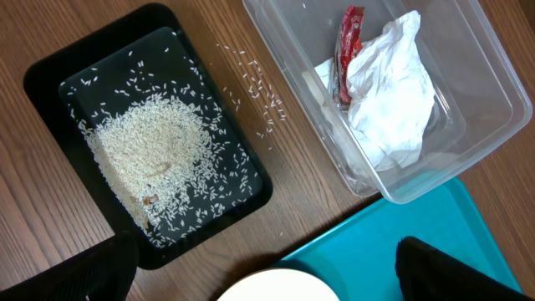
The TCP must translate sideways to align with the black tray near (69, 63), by 23.6 centimetres to the left.
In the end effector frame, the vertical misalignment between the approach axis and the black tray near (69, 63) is 2.5 centimetres up.
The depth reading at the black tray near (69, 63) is 31.9 centimetres.
